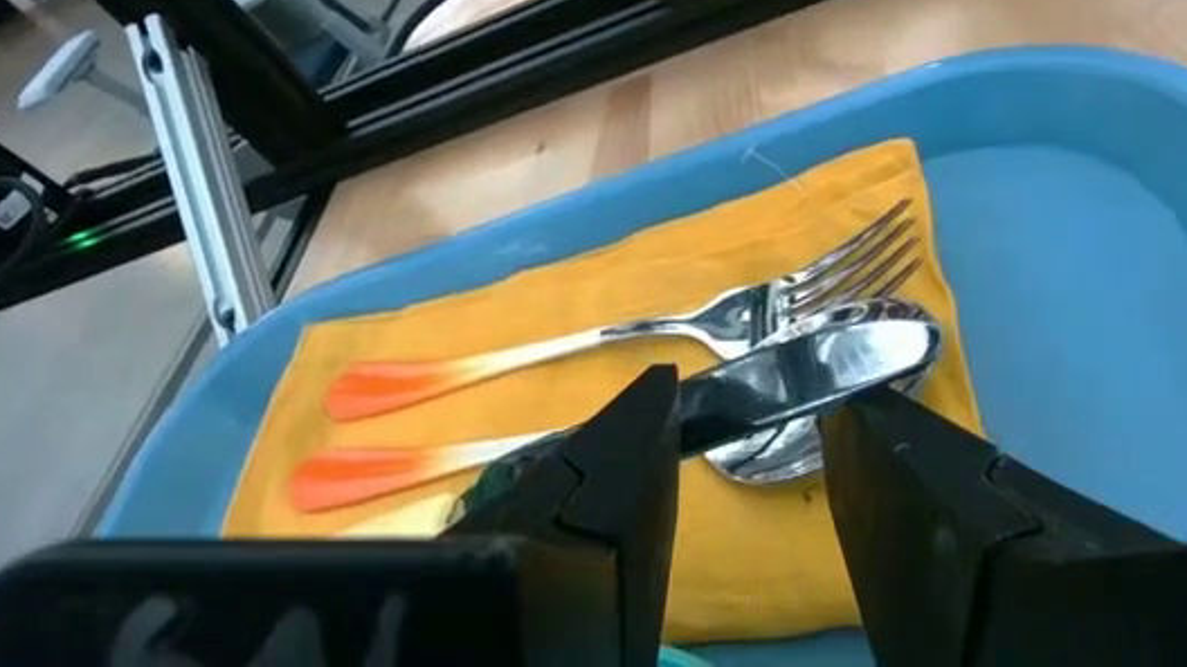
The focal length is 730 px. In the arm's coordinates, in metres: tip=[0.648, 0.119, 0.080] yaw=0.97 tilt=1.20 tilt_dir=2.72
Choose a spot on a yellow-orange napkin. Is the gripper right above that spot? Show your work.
Yellow-orange napkin: pixel (515, 308)
Spot straight below the gripper: (860, 565)
Offset right in the image ~ -0.094 m
Offset up in the image ~ 0.095 m
Image right, in the arm's axes = (cos(yaw), sin(yaw)) = (cos(0.97), sin(0.97)) = (0.565, 0.825)
Image up, in the arm's axes = (-sin(yaw), cos(yaw)) = (-0.825, 0.565)
Move = offset right * image right + offset up * image up = -0.094 * (0.565, 0.825) + 0.095 * (-0.825, 0.565) = (-0.131, -0.024) m
New position = tip + move = (0.648, 0.119) + (-0.131, -0.024) = (0.517, 0.095) m
Distance to move = sqrt((-0.131)**2 + (-0.024)**2) = 0.133 m
Lined up (within 0.02 m)? 0.133 >= 0.02, so no
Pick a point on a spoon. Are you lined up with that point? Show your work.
Spoon: pixel (837, 364)
Spot straight below the gripper: (860, 565)
Offset right in the image ~ 0.014 m (as if seen from straight overhead; perspective puts the point's pixel left of the landing spot)
Offset up in the image ~ -0.005 m (as if seen from straight overhead; perspective puts the point's pixel above the landing spot)
Image right, in the arm's axes = (cos(yaw), sin(yaw)) = (cos(0.97), sin(0.97)) = (0.565, 0.825)
Image up, in the arm's axes = (-sin(yaw), cos(yaw)) = (-0.825, 0.565)
Move = offset right * image right + offset up * image up = 0.014 * (0.565, 0.825) + (-0.005) * (-0.825, 0.565) = (0.012, 0.009) m
New position = tip + move = (0.648, 0.119) + (0.012, 0.009) = (0.660, 0.128) m
Distance to move = sqrt(0.012**2 + 0.009**2) = 0.015 m
Lined up (within 0.02 m)? 0.015 < 0.02, so yes
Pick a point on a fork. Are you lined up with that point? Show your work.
Fork: pixel (695, 326)
Spot straight below the gripper: (860, 565)
Offset right in the image ~ -0.032 m
Offset up in the image ~ 0.068 m
Image right, in the arm's axes = (cos(yaw), sin(yaw)) = (cos(0.97), sin(0.97)) = (0.565, 0.825)
Image up, in the arm's axes = (-sin(yaw), cos(yaw)) = (-0.825, 0.565)
Move = offset right * image right + offset up * image up = -0.032 * (0.565, 0.825) + 0.068 * (-0.825, 0.565) = (-0.074, 0.012) m
New position = tip + move = (0.648, 0.119) + (-0.074, 0.012) = (0.574, 0.131) m
Distance to move = sqrt((-0.074)**2 + 0.012**2) = 0.075 m
Lined up (within 0.02 m)? 0.075 >= 0.02, so no
